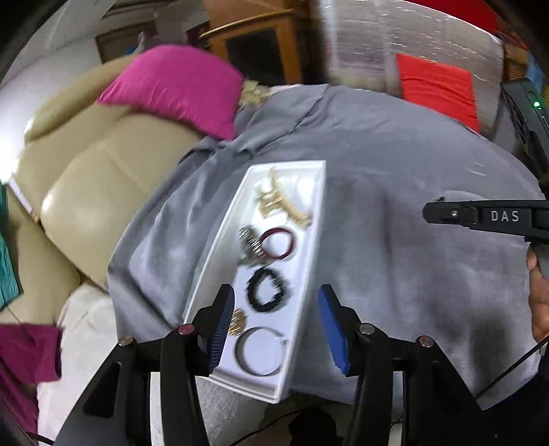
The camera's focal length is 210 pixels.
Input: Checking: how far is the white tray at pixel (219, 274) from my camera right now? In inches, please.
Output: approx. 11.2 in
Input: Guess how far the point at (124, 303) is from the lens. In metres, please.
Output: approx. 0.286 m
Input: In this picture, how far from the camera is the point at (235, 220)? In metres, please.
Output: approx. 0.324 m
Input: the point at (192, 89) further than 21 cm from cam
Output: yes
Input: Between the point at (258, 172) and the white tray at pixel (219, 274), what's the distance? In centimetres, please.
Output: approx. 19.3 cm
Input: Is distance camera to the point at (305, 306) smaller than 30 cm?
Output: yes
